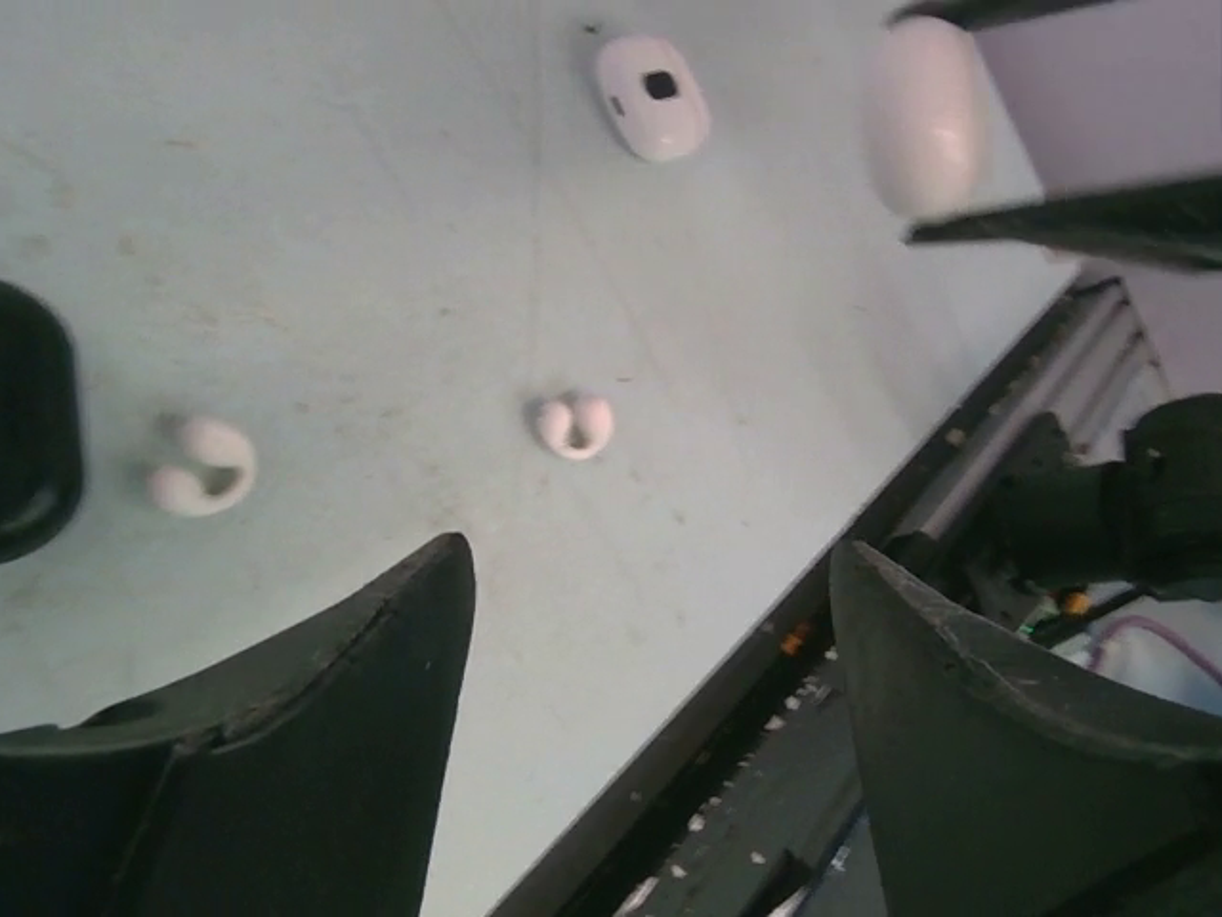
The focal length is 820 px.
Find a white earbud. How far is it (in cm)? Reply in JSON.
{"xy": [210, 440], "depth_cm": 21.8}
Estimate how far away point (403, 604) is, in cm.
11.2
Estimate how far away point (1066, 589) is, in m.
0.48
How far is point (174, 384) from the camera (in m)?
0.23
